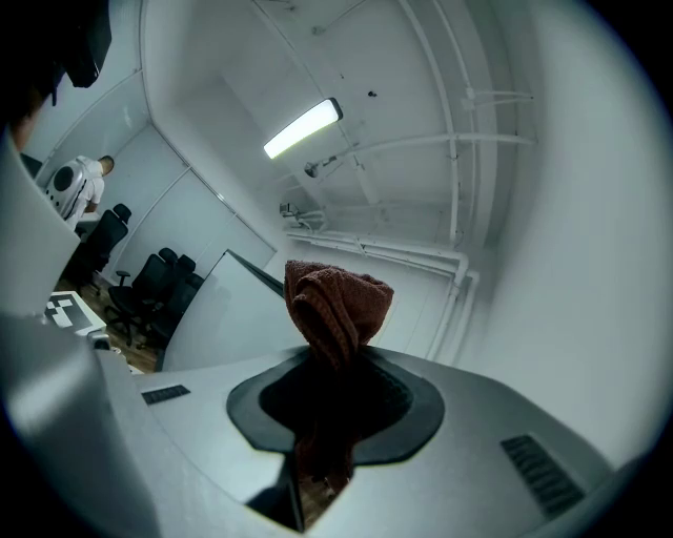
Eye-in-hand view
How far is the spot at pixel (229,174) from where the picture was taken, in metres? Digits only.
2.380

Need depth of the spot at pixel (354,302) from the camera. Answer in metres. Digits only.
0.095

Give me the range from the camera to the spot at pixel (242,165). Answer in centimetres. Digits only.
246.3

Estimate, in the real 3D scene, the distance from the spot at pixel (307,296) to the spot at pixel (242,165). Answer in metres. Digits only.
3.574

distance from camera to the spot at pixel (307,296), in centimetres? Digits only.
7.9

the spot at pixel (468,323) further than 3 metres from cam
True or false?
false

